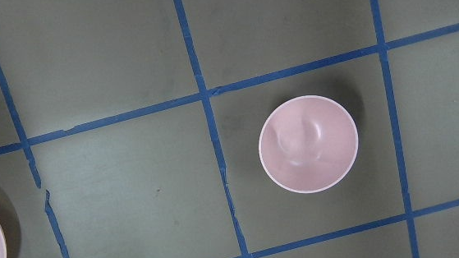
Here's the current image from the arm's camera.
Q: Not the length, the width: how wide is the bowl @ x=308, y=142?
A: Approximately 11.8 cm.
